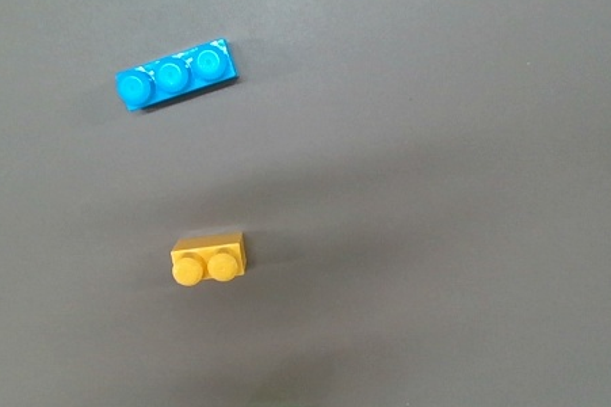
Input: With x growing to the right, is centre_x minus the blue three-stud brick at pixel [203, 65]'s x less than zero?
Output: no
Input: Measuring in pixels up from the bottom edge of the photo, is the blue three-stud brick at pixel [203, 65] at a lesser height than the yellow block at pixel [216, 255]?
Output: no
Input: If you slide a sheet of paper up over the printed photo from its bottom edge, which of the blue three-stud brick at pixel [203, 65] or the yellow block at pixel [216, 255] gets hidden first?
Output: the yellow block
